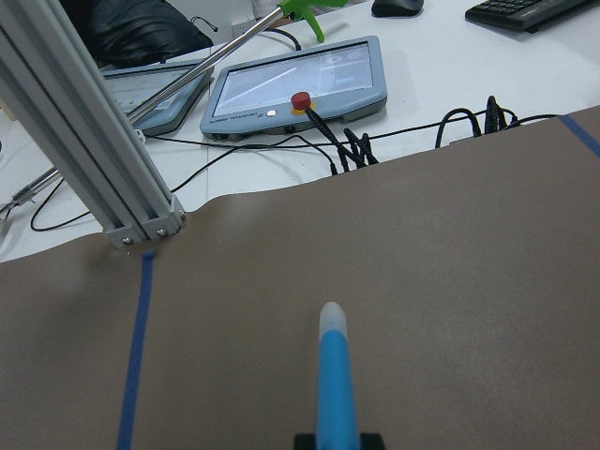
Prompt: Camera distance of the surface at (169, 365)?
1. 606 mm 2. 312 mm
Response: 2.

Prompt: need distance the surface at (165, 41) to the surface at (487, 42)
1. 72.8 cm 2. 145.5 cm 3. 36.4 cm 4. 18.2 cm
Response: 1.

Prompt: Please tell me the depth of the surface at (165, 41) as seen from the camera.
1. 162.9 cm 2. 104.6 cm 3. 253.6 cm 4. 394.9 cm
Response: 2.

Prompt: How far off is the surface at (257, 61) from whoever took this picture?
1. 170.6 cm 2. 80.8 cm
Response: 2.

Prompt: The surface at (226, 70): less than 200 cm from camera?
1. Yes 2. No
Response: 1.

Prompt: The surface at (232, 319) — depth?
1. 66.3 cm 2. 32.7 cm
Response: 2.

